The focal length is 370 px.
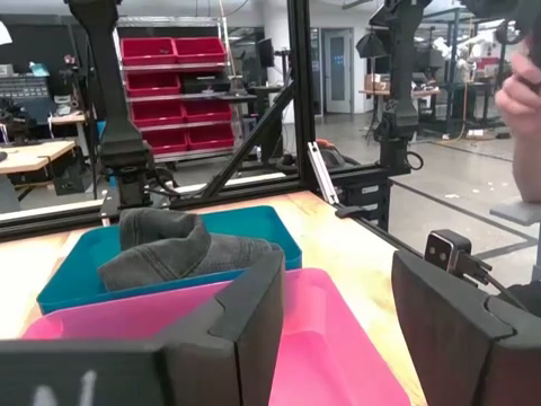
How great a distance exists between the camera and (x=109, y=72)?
25.61 inches

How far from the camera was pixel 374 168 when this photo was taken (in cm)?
89.5

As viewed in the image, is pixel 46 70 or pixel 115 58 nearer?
pixel 115 58

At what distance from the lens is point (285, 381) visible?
314 millimetres

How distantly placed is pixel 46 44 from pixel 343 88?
3253 mm

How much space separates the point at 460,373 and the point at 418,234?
2544 millimetres

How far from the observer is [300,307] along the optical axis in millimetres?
365

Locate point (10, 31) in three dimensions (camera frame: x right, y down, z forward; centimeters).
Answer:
(-244.8, -163.2, 371.9)

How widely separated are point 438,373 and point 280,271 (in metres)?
0.043

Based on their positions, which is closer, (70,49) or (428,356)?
(428,356)

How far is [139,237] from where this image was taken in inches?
16.09

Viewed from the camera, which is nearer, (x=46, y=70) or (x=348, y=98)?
(x=46, y=70)

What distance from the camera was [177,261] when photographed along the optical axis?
0.381 m

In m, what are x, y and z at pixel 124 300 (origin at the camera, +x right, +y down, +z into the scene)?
(-0.129, 0.087, 0.337)

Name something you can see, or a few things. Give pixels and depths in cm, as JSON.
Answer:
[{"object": "pink bin", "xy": [338, 316], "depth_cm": 32.0}]

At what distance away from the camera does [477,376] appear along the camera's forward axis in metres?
0.060

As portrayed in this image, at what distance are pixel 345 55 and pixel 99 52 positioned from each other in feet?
14.714

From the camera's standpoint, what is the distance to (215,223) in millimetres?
535
